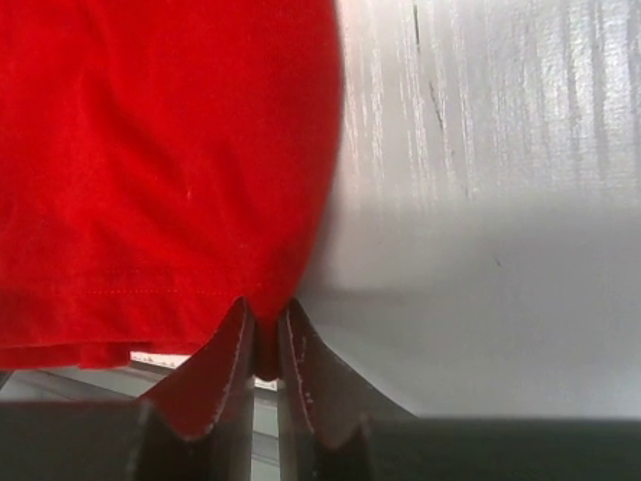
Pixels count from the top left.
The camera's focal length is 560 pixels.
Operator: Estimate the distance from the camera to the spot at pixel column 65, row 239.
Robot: It's about 18.0 centimeters away.
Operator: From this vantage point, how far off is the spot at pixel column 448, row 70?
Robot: The spot at pixel column 448, row 70 sits about 11.6 centimeters away.
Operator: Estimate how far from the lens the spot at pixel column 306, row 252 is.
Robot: Roughly 14.1 centimeters.
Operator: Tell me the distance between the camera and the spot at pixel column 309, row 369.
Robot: About 9.4 centimeters.
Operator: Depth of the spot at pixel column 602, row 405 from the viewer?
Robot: Somewhere near 11.4 centimeters.
